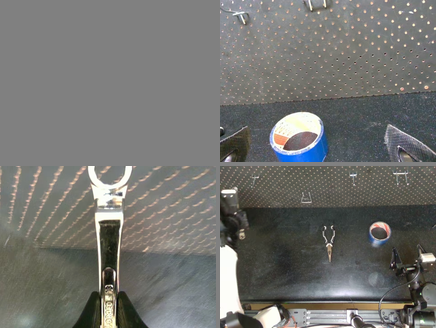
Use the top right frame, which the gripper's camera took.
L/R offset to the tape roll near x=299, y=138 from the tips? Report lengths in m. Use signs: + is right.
-0.038
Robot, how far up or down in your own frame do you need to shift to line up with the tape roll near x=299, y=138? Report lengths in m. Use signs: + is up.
-0.159
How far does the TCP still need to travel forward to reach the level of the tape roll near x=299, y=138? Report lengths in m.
0.128
